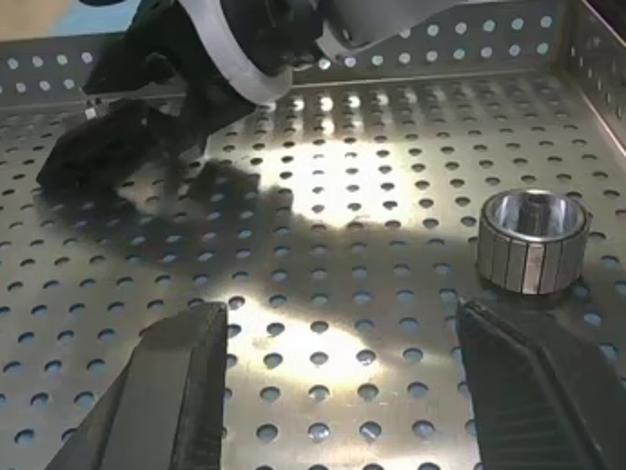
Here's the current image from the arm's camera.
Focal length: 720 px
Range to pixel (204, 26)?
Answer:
30.1 centimeters
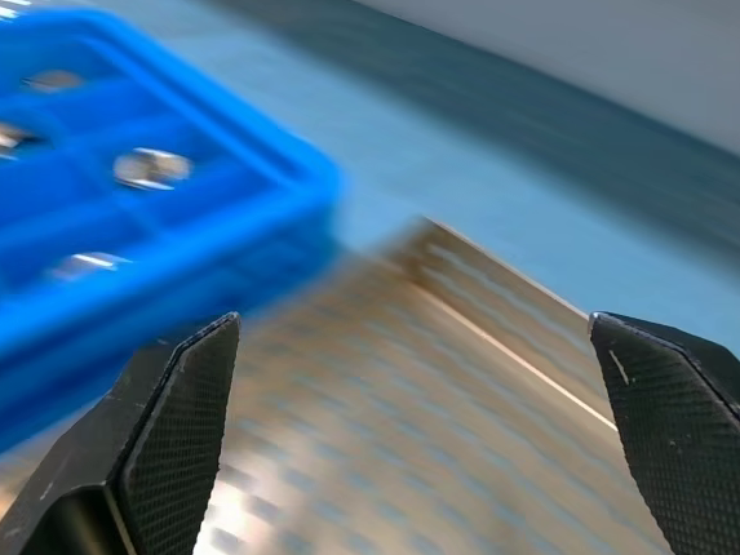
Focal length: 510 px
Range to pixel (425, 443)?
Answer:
19.5 centimeters
